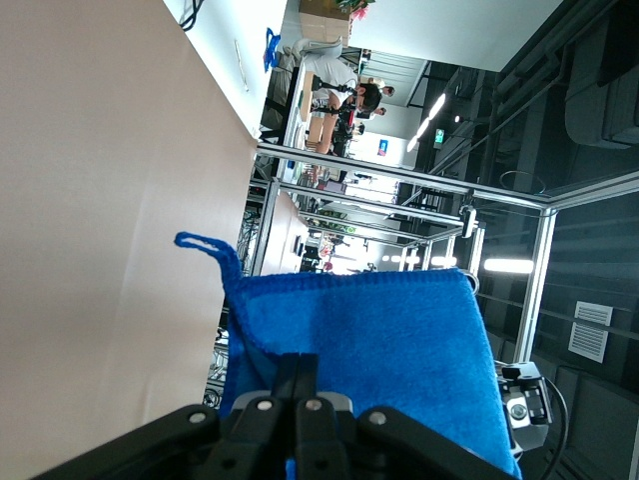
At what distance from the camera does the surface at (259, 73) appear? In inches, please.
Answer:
roughly 53.5 in
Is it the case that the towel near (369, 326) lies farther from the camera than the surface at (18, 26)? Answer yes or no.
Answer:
no
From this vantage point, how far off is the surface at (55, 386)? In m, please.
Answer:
roughly 0.609 m
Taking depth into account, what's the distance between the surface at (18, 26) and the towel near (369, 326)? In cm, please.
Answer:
roughly 52.4 cm
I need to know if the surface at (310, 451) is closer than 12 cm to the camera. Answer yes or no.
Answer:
yes
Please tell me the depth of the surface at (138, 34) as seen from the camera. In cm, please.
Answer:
roughly 64.3 cm
